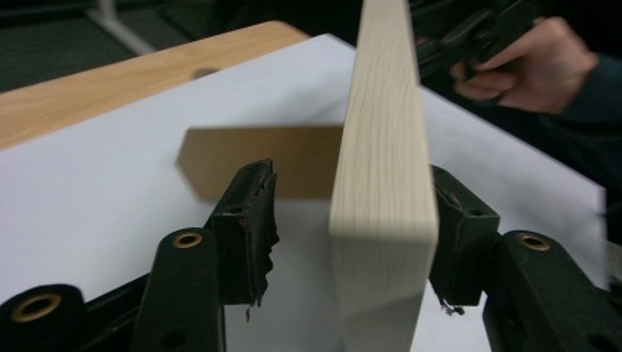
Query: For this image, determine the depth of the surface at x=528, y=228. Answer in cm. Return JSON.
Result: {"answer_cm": 36}
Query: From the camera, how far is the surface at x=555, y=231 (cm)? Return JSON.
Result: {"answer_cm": 37}
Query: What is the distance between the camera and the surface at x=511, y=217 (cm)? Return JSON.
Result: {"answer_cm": 37}
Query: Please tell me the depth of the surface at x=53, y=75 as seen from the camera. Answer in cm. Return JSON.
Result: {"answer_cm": 120}
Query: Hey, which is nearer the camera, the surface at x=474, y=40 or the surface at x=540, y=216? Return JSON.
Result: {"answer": "surface at x=474, y=40"}
